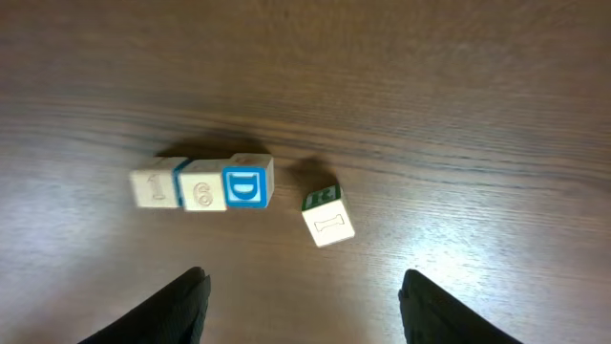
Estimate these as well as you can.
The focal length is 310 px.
Determine whether the bone-marked block seen at (326, 210) is within 2 inches of the end-effector fingertips. Answer yes or no. Answer: No
